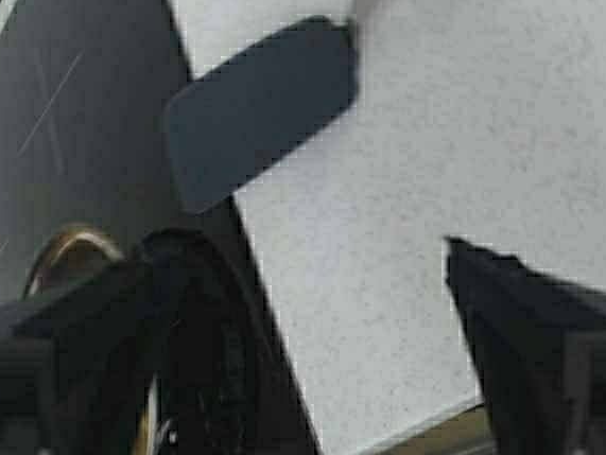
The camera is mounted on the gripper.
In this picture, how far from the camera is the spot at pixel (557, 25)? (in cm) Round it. about 21 centimeters
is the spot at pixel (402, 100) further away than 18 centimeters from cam yes
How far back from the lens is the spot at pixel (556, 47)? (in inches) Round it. about 8 inches
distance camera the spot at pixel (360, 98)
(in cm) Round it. about 28 centimeters
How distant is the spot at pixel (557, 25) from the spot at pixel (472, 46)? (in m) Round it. about 0.03 meters
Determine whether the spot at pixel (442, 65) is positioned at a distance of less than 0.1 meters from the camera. no
